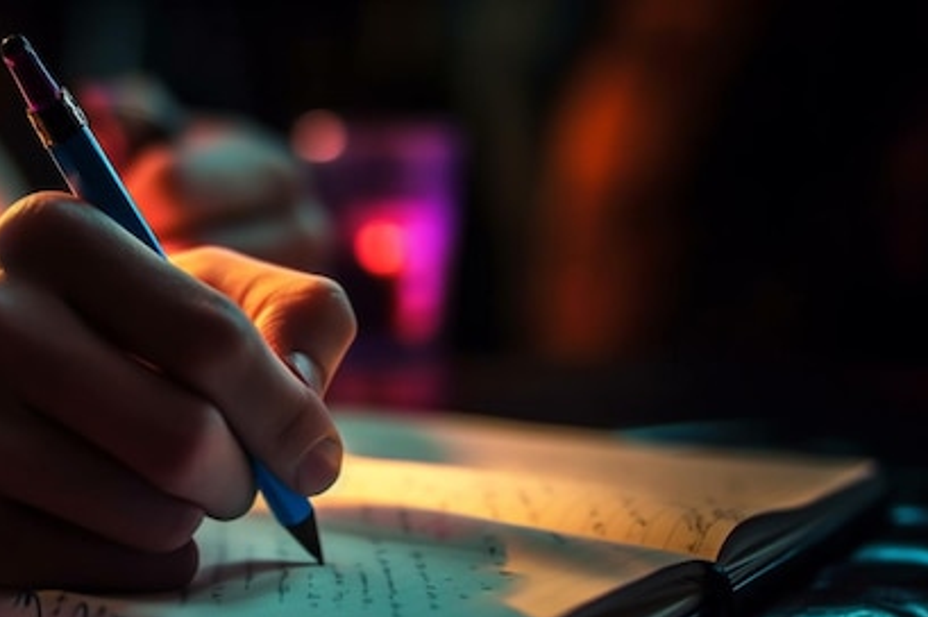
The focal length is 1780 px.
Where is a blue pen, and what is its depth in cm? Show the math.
Position in the image: (125, 212)
Endpoints: (7, 39), (321, 561)
Span in pixels = √((321 - 7)² + (561 - 39)²) = 609 px
Actual span ≈ 13.7 cm
Depth = focal length × actual span / span in pixels = 1780 × 13.7 / 609 = 40.0 cm
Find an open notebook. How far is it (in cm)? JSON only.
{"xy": [411, 595], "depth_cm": 37.5}
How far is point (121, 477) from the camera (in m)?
0.370
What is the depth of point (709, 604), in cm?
38.9
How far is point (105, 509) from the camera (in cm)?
37.0
